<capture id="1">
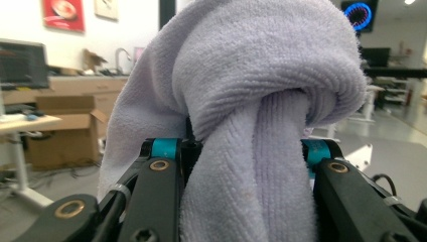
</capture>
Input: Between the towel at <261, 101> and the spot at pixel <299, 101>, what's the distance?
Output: 1.4 cm
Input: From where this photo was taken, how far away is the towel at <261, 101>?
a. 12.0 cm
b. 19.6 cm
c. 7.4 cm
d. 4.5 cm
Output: c
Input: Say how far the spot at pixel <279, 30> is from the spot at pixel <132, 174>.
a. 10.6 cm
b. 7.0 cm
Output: b
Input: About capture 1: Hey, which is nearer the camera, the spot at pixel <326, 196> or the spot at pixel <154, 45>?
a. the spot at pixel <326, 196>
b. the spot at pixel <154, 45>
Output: a
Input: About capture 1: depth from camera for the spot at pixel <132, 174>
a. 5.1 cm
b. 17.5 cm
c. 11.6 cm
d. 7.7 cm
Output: d
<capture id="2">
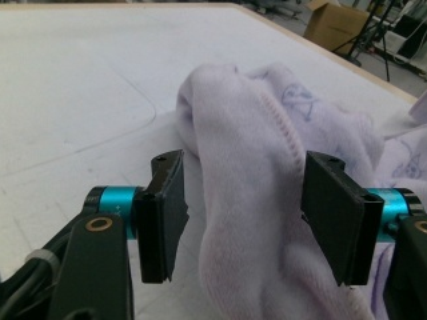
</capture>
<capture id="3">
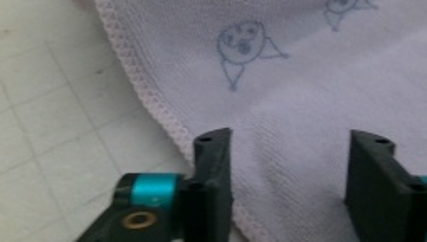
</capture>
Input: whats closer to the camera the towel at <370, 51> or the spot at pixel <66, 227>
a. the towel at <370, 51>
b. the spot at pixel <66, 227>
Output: b
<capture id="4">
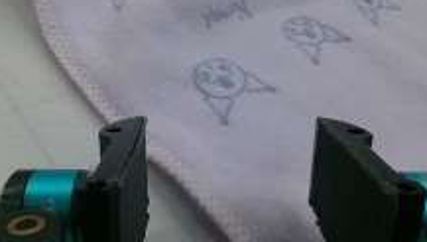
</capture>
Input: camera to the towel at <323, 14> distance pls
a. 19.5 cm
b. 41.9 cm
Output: a
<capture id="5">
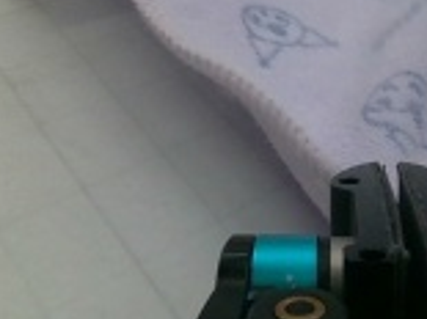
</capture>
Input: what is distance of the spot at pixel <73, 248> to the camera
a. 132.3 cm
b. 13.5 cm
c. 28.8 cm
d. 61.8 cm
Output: b
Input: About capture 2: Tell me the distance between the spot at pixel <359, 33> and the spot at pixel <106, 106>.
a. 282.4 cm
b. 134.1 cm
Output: a
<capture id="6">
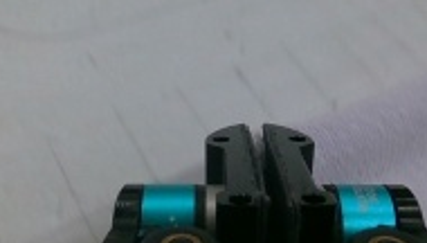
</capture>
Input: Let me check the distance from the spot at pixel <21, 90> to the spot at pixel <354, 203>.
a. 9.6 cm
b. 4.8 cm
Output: a
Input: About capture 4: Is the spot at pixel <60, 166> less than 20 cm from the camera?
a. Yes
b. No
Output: a
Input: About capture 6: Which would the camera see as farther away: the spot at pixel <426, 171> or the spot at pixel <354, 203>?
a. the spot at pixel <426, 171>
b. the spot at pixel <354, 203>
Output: a
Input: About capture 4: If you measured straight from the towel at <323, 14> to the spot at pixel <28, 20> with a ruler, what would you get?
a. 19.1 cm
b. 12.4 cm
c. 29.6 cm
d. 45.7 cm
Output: b
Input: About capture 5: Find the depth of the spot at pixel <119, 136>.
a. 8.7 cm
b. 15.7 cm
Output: b
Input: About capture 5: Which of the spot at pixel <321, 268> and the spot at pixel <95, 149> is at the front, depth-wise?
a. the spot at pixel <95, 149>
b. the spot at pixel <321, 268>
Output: b
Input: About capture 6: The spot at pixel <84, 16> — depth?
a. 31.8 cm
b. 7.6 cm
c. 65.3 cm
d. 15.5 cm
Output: d
